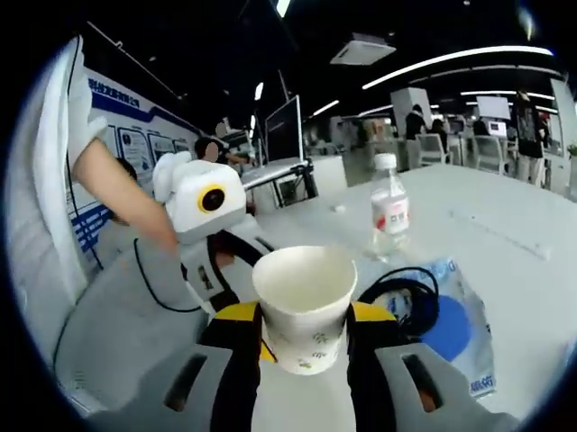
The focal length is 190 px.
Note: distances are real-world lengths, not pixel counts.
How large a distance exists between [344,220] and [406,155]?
371.3 cm

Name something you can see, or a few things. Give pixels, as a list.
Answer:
- glossy plastic bag [455,328]

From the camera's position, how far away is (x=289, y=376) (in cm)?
15.6

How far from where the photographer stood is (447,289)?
0.614 feet

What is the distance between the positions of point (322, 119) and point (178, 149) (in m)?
3.557

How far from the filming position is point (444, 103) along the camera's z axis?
2.307 metres

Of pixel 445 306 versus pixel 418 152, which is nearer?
pixel 445 306

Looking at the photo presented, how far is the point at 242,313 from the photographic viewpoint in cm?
8.9

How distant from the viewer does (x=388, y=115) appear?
160.69 inches

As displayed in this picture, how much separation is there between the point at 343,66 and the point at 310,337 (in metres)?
4.316

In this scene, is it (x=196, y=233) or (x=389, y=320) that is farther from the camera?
(x=196, y=233)

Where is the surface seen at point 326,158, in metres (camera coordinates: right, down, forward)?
(0.291, -0.690, 2.062)

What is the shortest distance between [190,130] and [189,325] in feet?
15.293

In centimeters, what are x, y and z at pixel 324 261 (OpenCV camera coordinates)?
(1.4, 2.6, 11.7)

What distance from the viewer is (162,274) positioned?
0.280m

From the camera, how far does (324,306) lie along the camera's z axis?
84 millimetres

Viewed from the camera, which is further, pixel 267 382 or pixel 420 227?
pixel 420 227

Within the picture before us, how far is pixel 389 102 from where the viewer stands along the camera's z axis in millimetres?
3956
